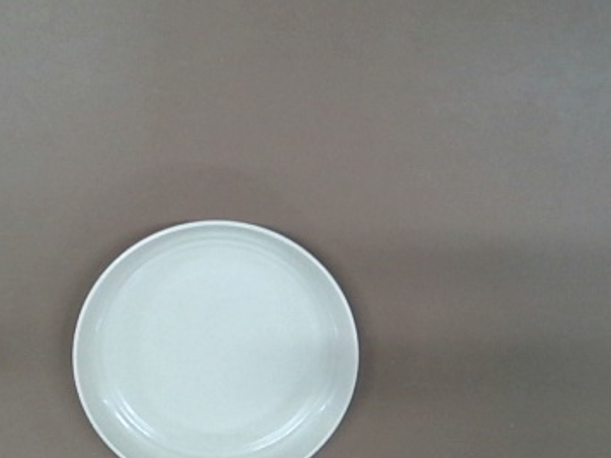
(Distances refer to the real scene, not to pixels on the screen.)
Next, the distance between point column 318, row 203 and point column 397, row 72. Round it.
10 centimeters.

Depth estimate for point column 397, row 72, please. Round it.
46 centimeters.

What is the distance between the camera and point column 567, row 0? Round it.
47 centimeters.

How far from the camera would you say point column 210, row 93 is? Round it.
45 centimeters.

